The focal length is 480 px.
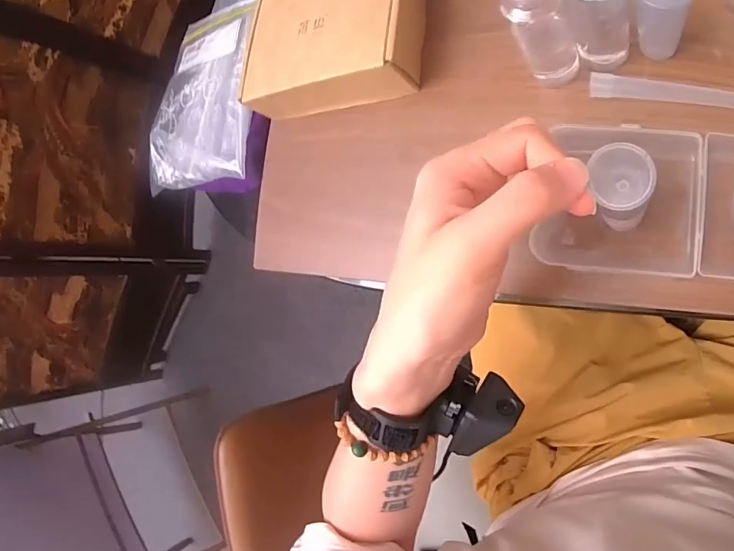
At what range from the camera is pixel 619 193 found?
0.637 ft

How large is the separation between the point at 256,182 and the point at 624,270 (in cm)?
32.5

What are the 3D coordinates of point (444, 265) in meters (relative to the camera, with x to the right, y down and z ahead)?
(0.031, -0.004, 0.187)

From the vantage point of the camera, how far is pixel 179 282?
53.36 inches

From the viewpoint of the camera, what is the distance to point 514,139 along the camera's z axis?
7.88 inches

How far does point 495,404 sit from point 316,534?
0.712ft

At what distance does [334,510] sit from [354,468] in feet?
0.195

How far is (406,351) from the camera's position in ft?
0.692

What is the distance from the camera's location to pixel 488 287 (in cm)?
18.4

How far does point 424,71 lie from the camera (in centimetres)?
35.3

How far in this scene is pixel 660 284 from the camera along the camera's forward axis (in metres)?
0.262

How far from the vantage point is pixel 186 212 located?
1.305 meters

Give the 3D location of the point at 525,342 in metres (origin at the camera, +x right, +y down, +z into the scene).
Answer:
(0.155, 0.067, 0.445)

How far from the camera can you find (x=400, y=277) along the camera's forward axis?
21.0cm

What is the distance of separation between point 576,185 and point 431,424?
16.3cm

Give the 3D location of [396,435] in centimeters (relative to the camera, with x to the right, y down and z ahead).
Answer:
(1.3, 9.0, 26.2)
